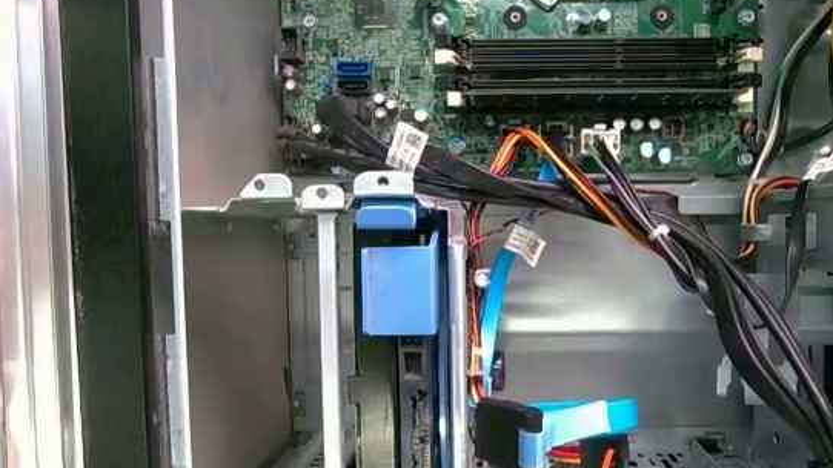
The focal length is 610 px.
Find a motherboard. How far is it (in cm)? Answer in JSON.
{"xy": [467, 14], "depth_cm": 30.9}
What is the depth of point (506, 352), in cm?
33.9
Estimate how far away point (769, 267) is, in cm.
28.8
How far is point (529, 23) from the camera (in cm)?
30.9
